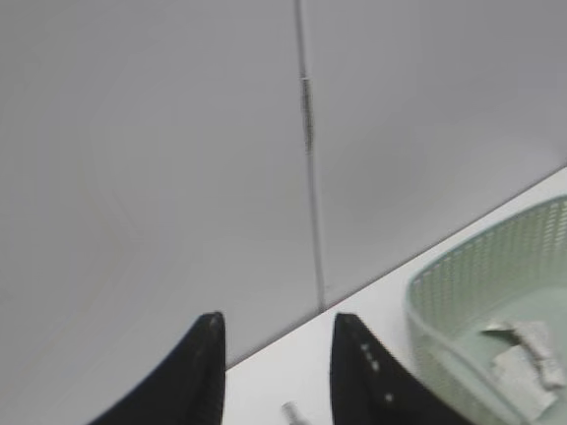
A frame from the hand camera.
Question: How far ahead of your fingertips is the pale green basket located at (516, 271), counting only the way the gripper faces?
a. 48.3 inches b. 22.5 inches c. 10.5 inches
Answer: c.

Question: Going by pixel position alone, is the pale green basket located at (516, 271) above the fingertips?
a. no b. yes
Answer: b.

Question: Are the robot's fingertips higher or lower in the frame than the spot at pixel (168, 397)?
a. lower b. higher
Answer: b.

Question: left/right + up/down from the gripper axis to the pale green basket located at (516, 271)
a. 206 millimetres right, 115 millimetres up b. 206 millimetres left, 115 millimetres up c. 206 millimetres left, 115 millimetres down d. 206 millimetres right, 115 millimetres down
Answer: d.

